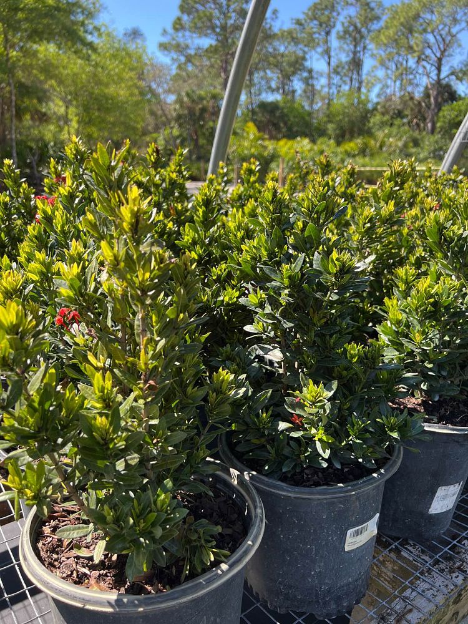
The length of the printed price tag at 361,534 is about seven centimetres.
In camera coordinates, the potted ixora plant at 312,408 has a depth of ninety-one centimetres.
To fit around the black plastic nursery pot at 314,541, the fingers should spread twenty-eight centimetres.
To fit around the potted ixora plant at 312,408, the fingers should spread twenty-seven centimetres.
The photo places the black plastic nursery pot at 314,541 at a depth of ninety-five centimetres.
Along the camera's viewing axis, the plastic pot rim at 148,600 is seventy-three centimetres out.
